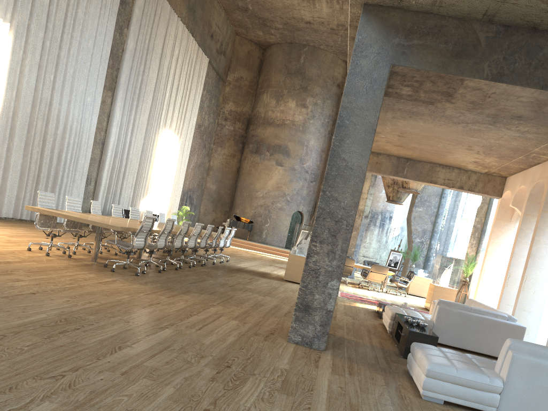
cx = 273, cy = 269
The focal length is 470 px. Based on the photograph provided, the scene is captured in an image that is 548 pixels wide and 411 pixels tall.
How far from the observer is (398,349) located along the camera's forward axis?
643 centimetres

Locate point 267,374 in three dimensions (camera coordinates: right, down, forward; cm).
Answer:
(-6, 91, 406)

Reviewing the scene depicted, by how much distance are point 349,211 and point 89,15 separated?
11968 millimetres

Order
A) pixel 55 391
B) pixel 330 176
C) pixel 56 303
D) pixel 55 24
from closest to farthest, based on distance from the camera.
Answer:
pixel 55 391
pixel 56 303
pixel 330 176
pixel 55 24

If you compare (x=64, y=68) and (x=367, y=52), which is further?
(x=64, y=68)

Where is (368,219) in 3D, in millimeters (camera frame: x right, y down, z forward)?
(5228, -2720, 25885)

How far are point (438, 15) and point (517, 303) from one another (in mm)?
6582

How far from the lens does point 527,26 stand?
488cm

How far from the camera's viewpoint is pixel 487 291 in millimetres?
12470

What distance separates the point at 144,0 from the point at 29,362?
1640 cm

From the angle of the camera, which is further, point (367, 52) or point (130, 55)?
point (130, 55)

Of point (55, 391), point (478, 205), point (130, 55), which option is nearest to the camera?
point (55, 391)

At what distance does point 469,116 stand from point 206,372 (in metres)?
6.78

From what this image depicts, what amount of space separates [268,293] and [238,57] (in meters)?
21.8

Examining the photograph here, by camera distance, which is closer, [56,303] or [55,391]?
[55,391]

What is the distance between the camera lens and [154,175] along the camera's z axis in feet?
65.4

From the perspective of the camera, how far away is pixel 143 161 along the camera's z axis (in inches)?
730

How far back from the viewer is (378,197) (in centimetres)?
2577

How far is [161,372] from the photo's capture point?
11.6ft

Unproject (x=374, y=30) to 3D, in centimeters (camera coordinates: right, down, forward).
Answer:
(110, -261, 514)

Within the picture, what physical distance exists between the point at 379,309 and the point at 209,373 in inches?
251

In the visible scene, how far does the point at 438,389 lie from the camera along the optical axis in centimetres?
429

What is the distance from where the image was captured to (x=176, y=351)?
415 cm
